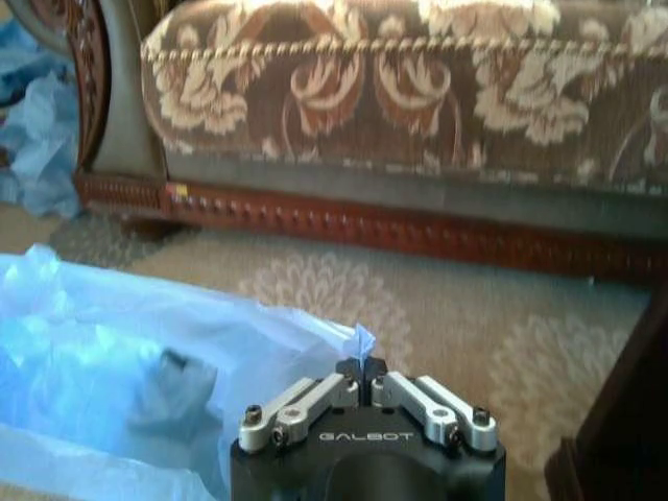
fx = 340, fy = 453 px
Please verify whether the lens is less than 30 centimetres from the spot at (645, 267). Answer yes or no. No
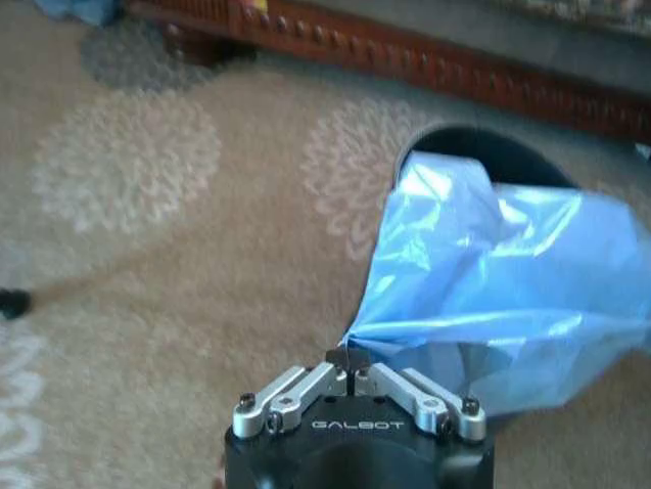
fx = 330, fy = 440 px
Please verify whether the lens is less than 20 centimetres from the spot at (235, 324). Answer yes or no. No
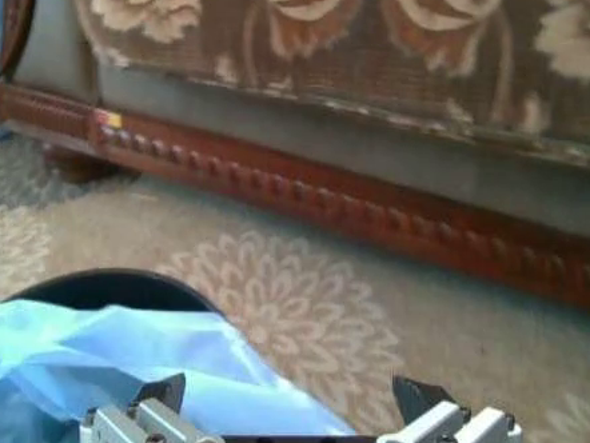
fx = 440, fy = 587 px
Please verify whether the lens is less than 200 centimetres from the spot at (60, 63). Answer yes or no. Yes
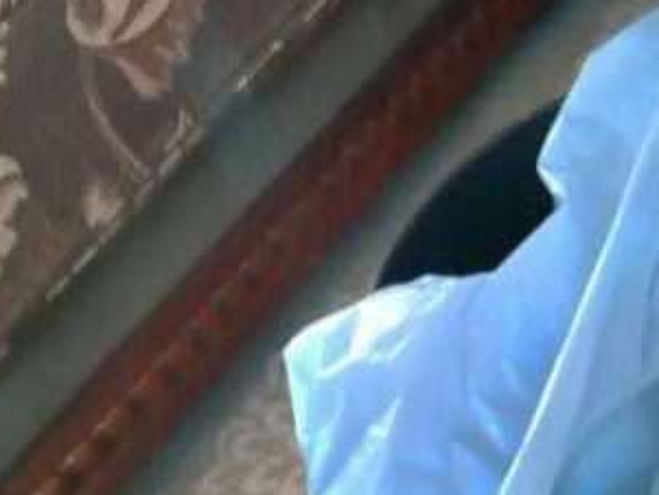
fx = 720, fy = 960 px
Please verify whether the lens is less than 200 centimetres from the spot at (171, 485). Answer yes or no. Yes
